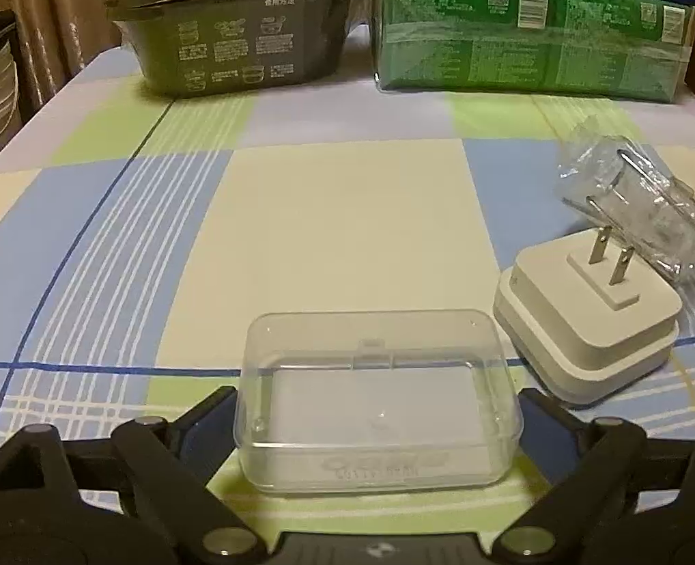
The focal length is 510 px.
more distant: pixel (660, 72) or pixel (629, 345) = Pixel (660, 72)
estimated depth of the white plug adapter at (590, 329) = 15.7 cm
depth reading for pixel (477, 474) = 14.0 cm
pixel (435, 504) depth = 14.4 cm
pixel (450, 244) camera distance = 23.5 cm
pixel (642, 136) z distance from camera = 31.5 cm
